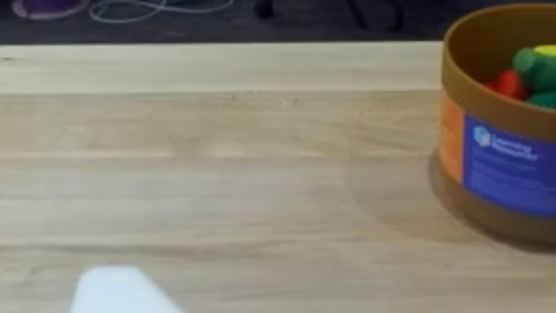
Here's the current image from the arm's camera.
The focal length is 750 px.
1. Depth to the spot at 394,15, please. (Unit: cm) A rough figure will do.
284
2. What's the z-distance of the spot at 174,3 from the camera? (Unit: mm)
2998
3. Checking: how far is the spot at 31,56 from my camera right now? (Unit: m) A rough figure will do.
0.65
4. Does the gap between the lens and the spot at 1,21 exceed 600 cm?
No
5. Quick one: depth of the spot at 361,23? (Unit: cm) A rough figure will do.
278
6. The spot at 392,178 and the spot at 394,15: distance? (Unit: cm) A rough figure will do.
244
